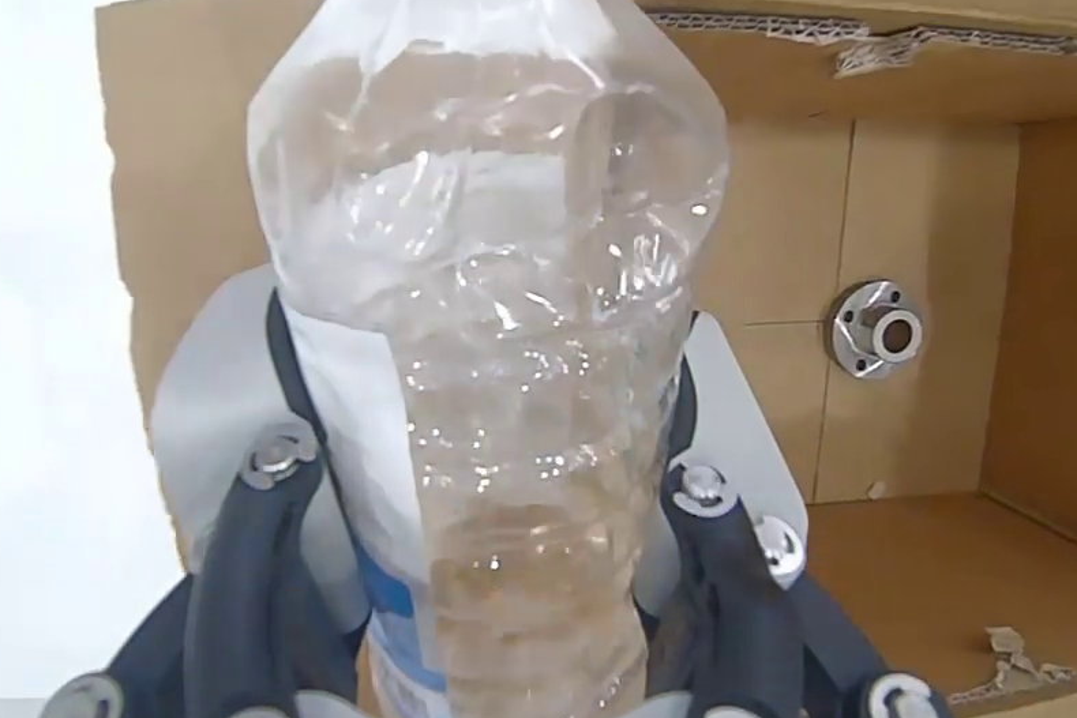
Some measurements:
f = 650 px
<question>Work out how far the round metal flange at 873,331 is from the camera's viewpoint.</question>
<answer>32.3 centimetres.</answer>
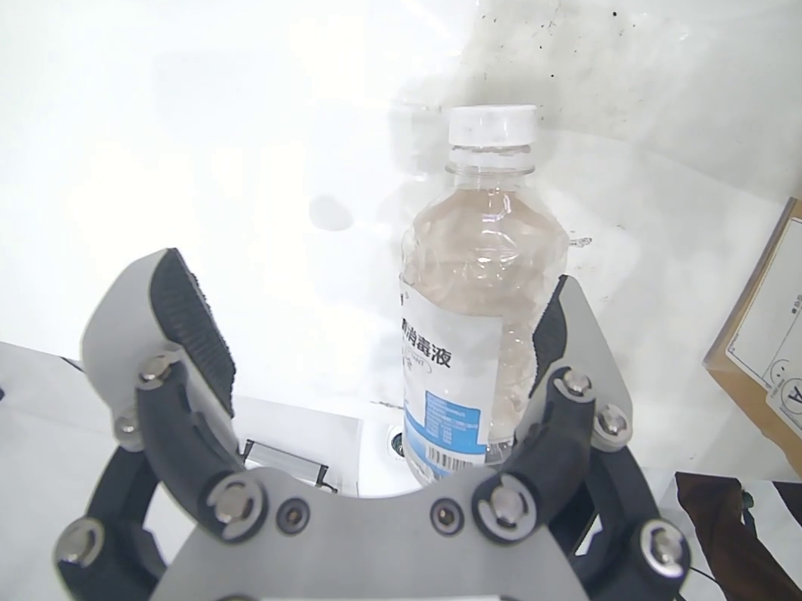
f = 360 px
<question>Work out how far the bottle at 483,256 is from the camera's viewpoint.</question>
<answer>12.0 centimetres.</answer>
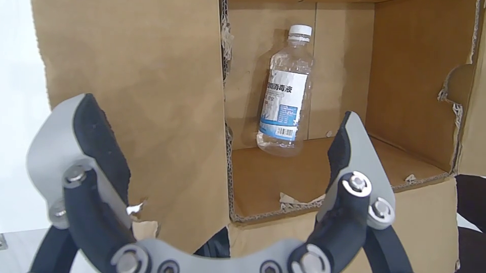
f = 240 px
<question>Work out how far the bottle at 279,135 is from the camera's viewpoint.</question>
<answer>32.4 centimetres.</answer>
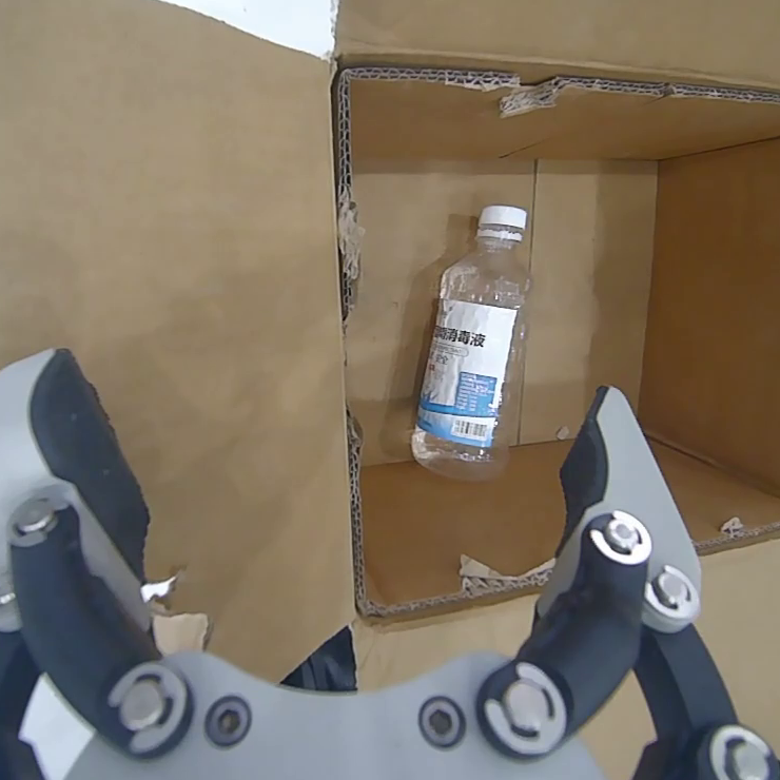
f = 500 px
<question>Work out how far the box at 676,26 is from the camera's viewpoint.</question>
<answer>18.1 centimetres.</answer>
